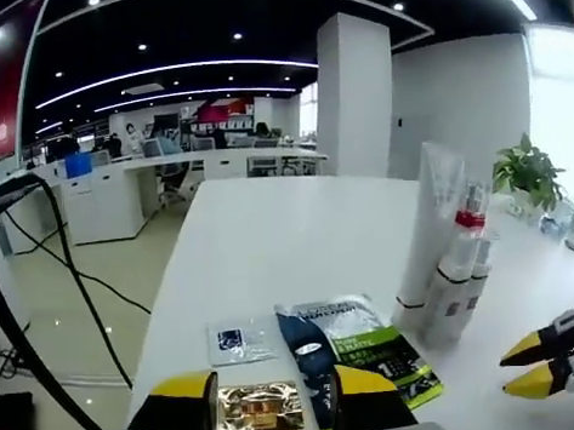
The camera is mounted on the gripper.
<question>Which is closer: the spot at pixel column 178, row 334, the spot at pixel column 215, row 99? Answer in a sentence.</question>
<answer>In the depth comparison of the spot at pixel column 178, row 334 and the spot at pixel column 215, row 99, the closer one is the spot at pixel column 178, row 334.</answer>
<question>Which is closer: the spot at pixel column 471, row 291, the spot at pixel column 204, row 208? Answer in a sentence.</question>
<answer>In the depth comparison of the spot at pixel column 471, row 291 and the spot at pixel column 204, row 208, the closer one is the spot at pixel column 471, row 291.</answer>
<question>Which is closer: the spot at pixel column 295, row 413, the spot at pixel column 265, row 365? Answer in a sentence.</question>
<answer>In the depth comparison of the spot at pixel column 295, row 413 and the spot at pixel column 265, row 365, the closer one is the spot at pixel column 295, row 413.</answer>
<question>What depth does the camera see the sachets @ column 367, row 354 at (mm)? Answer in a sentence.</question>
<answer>Looking through the camera, the sachets @ column 367, row 354 is about 201mm away.</answer>
